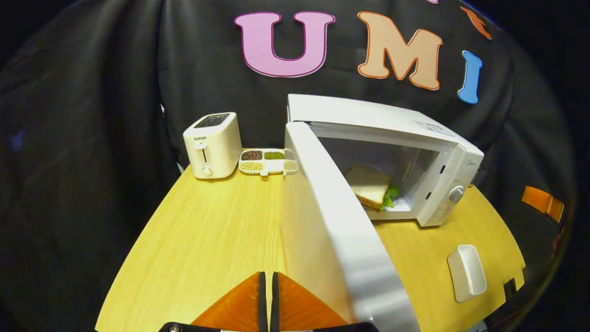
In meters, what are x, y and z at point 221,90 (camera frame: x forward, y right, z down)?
(0.660, -0.251, -0.316)

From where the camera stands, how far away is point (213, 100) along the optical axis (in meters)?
0.67

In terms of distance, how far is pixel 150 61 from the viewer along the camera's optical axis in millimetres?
509

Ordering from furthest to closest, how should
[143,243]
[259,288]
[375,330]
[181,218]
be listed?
1. [181,218]
2. [143,243]
3. [259,288]
4. [375,330]

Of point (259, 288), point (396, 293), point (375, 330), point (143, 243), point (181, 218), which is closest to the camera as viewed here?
point (375, 330)

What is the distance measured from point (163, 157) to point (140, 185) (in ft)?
0.57

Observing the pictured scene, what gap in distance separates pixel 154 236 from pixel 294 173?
0.34 metres

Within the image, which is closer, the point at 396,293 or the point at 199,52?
the point at 396,293

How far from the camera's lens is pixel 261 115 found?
0.72 m

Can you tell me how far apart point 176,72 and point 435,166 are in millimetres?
843

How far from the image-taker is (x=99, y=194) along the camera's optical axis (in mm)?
335

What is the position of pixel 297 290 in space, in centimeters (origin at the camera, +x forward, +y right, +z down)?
(10.5, 0.4, 8.6)

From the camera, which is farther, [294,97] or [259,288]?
[294,97]

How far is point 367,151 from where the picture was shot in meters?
0.49

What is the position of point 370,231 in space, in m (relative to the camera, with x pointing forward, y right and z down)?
(0.120, 0.050, 0.046)

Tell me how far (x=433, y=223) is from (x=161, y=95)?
3.219ft

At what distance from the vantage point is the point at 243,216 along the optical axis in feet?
1.41

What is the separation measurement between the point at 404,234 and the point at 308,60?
62.6 centimetres

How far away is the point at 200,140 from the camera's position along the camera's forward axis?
1.604ft

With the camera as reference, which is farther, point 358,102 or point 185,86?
point 185,86

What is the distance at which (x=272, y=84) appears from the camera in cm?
65.6

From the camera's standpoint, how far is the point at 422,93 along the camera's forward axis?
1.970 ft

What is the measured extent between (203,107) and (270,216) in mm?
532
